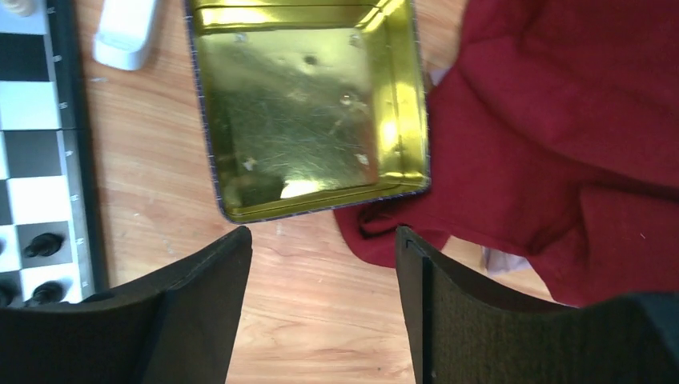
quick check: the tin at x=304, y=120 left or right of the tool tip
left
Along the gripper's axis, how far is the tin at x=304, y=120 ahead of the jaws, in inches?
6.2 in
